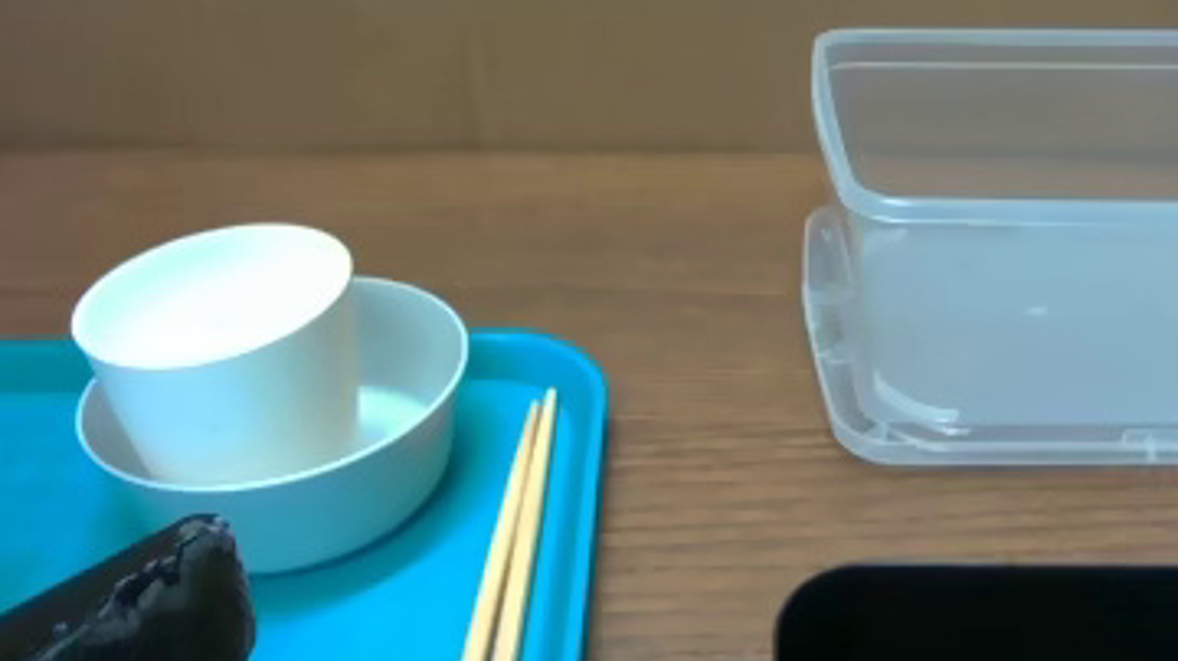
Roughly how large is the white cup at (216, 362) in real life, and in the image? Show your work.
True size ≈ 8.0 cm
Edge pixels: (208, 232), (225, 483)
Size in the image = √((225 − 208)² + (483 − 232)²) = 252 px
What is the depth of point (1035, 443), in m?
0.388
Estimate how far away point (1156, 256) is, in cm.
35.1
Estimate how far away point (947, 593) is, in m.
0.277
